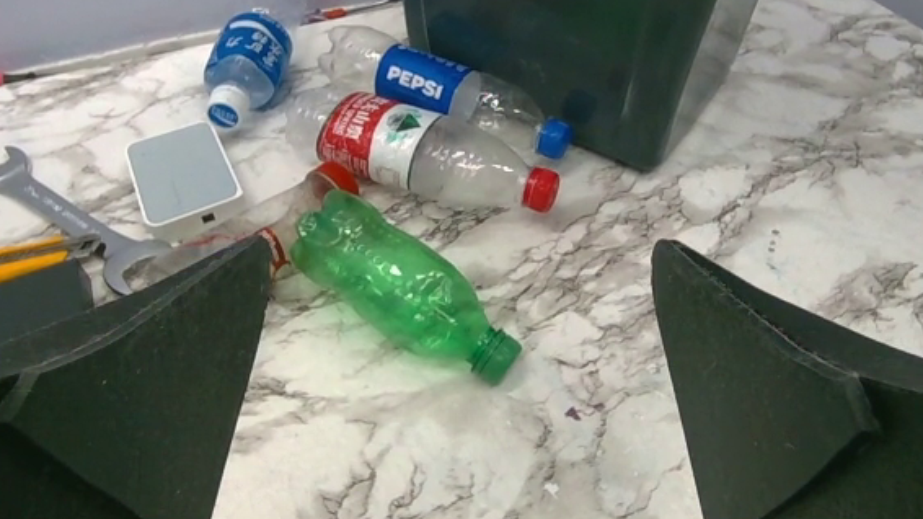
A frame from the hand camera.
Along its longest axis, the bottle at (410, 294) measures 15.6 cm.
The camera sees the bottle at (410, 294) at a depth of 38.0 cm.
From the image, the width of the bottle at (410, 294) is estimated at 5.7 cm.
